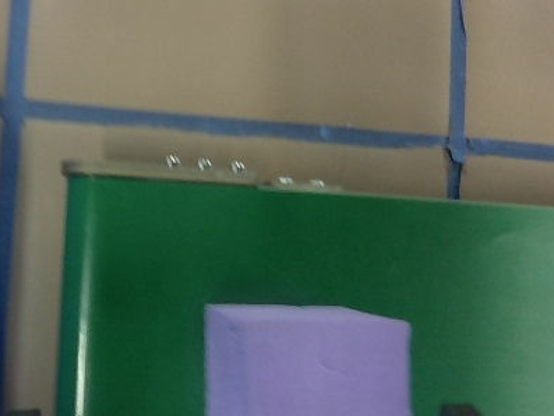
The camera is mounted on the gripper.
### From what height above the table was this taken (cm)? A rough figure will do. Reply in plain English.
It's 33 cm up.

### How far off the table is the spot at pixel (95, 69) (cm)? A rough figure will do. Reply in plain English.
It's 0 cm up.

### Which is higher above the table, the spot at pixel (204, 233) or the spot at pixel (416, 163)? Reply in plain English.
It's the spot at pixel (204, 233).

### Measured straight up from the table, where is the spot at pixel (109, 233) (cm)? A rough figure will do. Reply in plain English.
Its height is 7 cm.

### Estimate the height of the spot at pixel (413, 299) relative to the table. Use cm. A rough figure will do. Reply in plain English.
Its height is 7 cm.

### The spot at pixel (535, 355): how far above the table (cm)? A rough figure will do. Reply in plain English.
It's 7 cm up.

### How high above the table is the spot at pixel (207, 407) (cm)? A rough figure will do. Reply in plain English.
It's 7 cm up.

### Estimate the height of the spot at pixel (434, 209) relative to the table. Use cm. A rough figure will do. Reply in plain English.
Its height is 7 cm.

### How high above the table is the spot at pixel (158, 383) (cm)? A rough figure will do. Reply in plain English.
It's 7 cm up.

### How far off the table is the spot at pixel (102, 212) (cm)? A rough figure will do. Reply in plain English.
It's 7 cm up.

